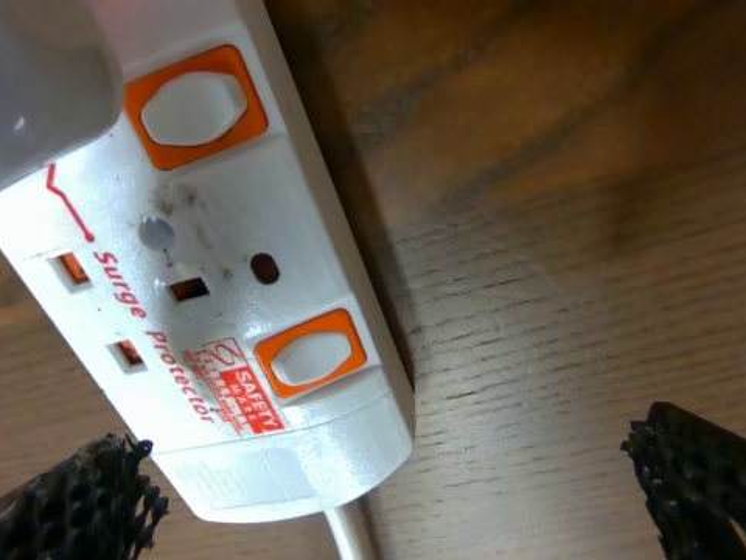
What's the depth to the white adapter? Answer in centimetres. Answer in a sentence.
I'd estimate 9.6 cm.
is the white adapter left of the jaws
Yes
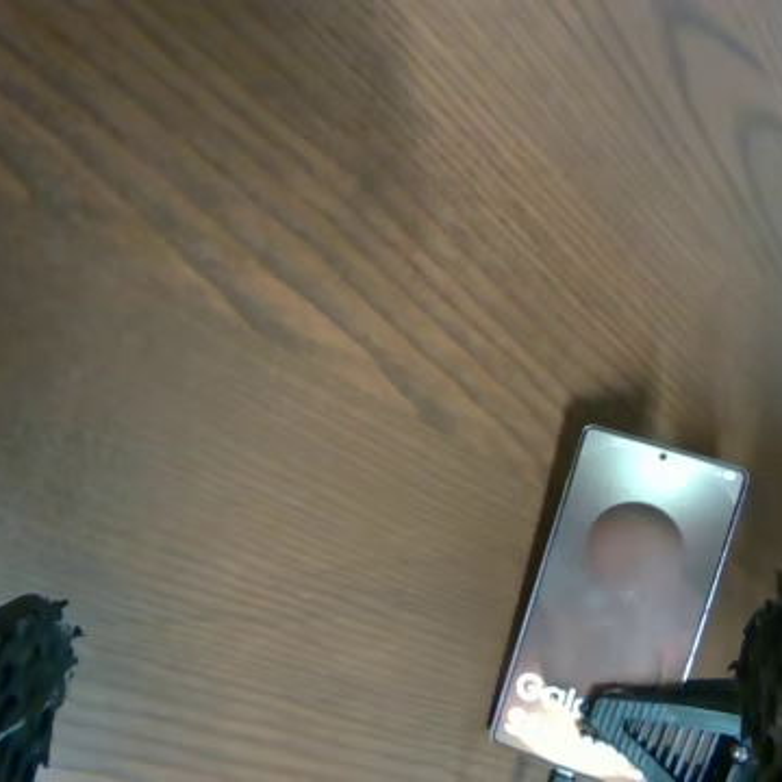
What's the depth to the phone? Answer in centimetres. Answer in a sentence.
I'd estimate 33.9 cm.
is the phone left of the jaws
No
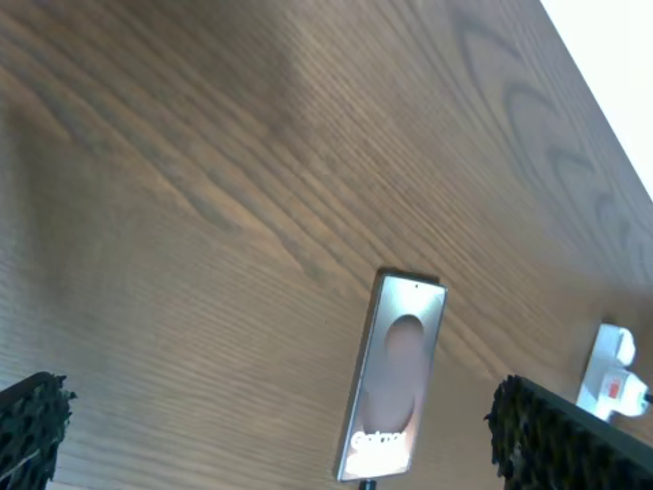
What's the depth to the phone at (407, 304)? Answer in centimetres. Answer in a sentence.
I'd estimate 35.1 cm.
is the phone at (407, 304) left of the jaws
No
